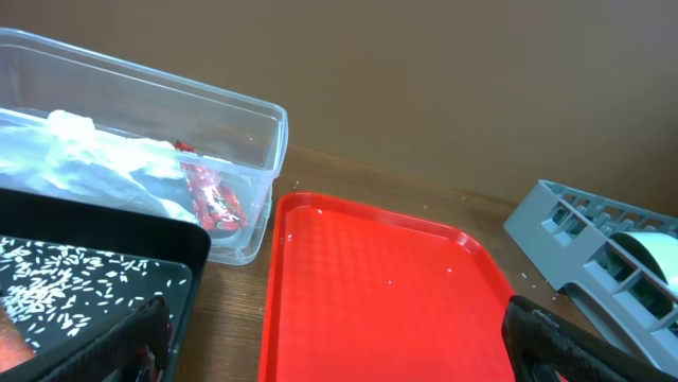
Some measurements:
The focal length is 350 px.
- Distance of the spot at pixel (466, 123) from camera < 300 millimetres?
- No.
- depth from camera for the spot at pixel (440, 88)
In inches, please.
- Somewhere near 23.0 inches.
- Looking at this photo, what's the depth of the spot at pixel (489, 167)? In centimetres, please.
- Looks like 67.5 centimetres.
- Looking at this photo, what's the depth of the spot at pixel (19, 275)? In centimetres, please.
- I'd say 25.0 centimetres.
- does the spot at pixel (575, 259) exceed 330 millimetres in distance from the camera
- Yes.
